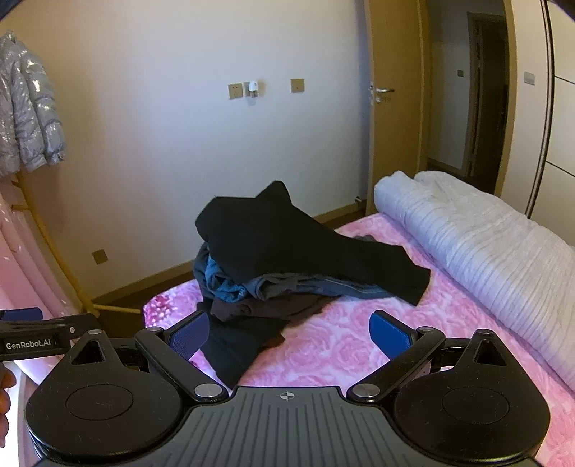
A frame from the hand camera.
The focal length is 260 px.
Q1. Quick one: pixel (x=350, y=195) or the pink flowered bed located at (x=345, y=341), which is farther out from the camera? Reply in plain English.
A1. Looks like pixel (x=350, y=195).

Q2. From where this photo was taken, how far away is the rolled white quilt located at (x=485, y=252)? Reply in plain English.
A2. The camera is 58.4 centimetres from the rolled white quilt located at (x=485, y=252).

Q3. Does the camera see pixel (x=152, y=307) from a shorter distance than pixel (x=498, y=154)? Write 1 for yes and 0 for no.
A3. 1

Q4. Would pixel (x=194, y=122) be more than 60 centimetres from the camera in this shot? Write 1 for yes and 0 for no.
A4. 1

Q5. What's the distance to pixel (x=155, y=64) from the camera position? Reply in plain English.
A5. Looks like 100.2 centimetres.

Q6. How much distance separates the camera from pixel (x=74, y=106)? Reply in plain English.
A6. It's roughly 89.5 centimetres from the lens.

